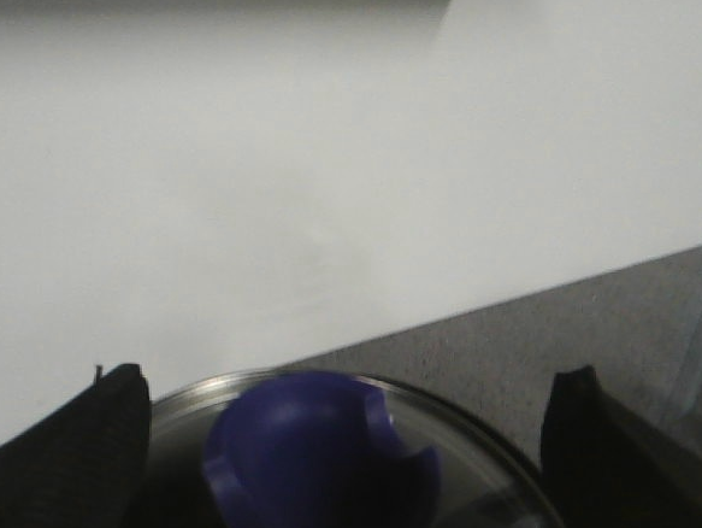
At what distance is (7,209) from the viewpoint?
33.0cm

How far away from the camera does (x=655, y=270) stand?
59.8cm

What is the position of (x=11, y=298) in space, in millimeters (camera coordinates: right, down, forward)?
(-200, 20, 354)

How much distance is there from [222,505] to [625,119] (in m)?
0.491

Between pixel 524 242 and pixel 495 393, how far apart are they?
150 mm

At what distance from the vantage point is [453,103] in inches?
16.95

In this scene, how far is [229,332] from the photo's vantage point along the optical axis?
1.416ft

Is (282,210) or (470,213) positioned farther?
(470,213)

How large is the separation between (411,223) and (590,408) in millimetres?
367

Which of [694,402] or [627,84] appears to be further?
[627,84]

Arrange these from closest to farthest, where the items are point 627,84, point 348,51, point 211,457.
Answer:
point 211,457, point 348,51, point 627,84

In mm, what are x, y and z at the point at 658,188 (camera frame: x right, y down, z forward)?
(295, -73, 573)

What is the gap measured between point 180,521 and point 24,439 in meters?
0.140

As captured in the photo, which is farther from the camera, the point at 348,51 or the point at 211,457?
the point at 348,51

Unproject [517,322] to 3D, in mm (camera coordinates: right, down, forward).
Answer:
(146, 51, 524)

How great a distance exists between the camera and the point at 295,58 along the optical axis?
365mm

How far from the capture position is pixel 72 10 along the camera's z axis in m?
0.301

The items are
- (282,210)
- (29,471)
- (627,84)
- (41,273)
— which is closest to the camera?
(29,471)

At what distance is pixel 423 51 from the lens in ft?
1.318

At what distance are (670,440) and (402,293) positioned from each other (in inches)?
15.72

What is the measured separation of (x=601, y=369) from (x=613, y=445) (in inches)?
16.59

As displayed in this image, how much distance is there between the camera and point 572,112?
1.593 ft

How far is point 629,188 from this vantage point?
55.6cm
